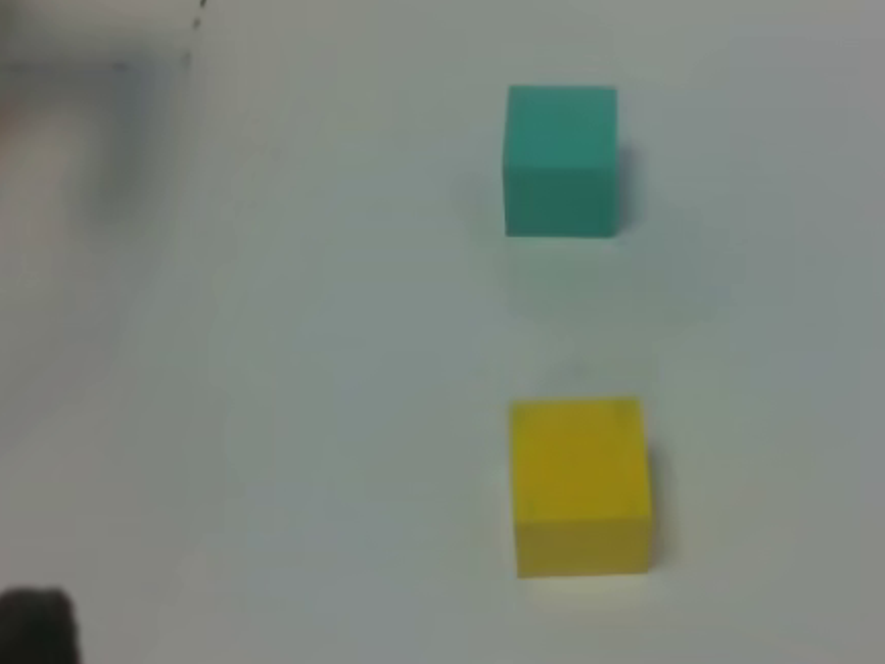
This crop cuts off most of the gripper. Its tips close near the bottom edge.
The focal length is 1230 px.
> How far are you from the teal cube? Measure from the fingertips. Report lengths in cm.
Approx. 32.6 cm
